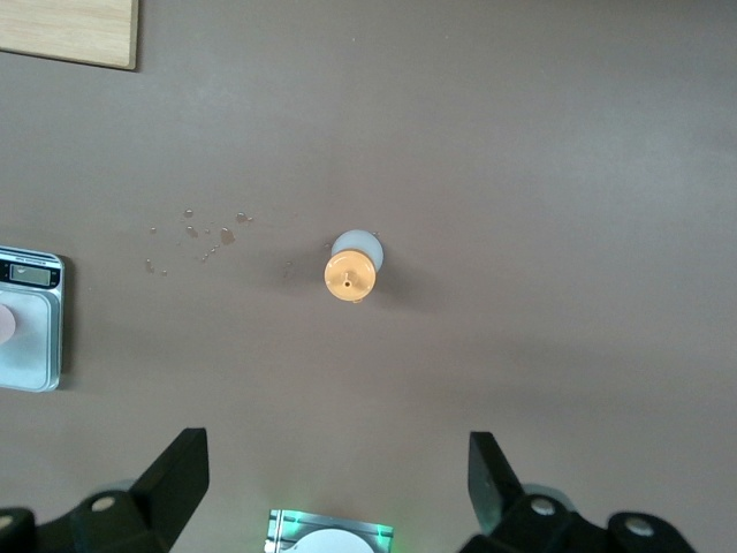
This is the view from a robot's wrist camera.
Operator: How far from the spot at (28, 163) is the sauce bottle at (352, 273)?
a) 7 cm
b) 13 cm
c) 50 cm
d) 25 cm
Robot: c)
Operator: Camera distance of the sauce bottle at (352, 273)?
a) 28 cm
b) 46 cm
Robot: b)
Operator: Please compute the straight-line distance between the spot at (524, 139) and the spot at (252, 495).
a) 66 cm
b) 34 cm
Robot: a)
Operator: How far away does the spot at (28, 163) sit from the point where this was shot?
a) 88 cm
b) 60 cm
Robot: b)
